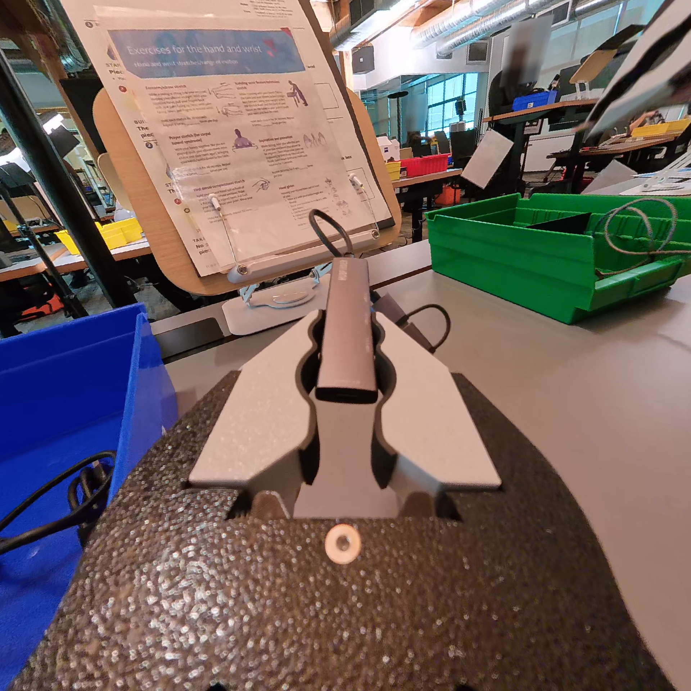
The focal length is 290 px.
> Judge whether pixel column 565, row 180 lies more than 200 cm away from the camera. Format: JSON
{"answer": true}
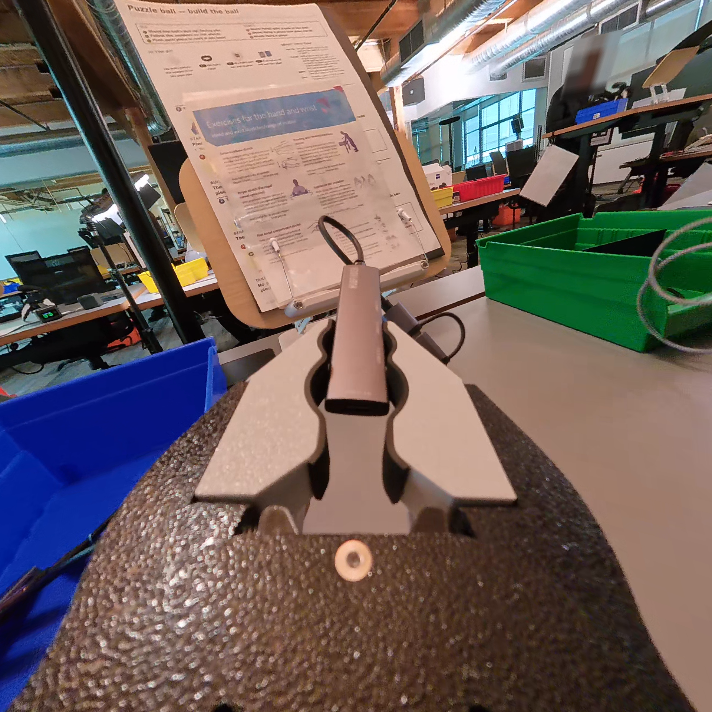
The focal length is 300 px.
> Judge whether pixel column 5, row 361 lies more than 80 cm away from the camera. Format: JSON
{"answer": true}
